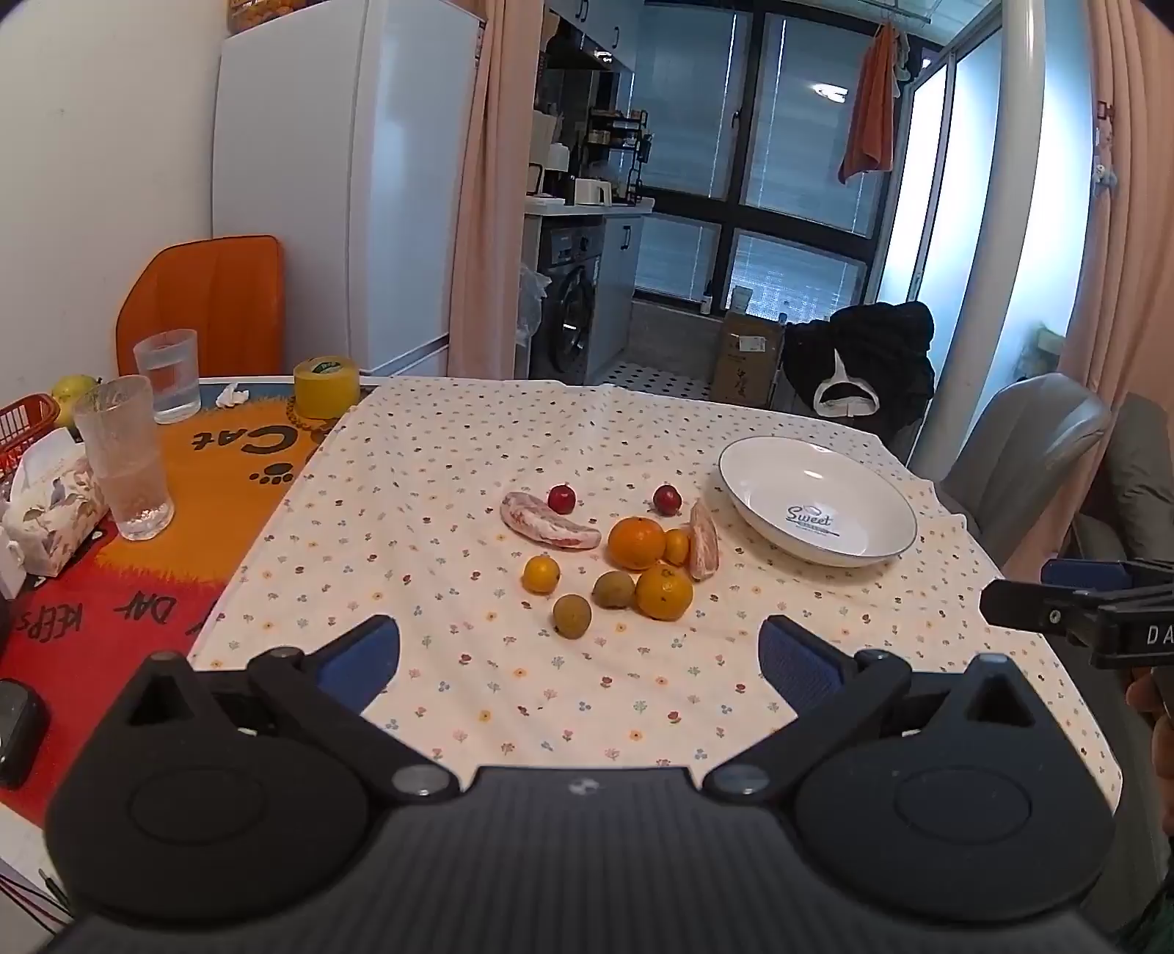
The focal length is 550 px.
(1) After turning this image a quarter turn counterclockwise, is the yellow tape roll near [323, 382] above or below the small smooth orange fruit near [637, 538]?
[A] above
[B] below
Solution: B
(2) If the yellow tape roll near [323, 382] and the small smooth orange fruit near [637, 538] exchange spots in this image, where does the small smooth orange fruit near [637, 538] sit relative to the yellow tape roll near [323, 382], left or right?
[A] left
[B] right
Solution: A
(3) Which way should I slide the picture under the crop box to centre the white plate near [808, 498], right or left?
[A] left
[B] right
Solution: A
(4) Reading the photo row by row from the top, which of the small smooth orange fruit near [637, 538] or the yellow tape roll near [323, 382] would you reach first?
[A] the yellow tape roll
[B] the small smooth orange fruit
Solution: A
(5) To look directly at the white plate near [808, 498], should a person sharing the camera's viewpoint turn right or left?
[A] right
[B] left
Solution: A
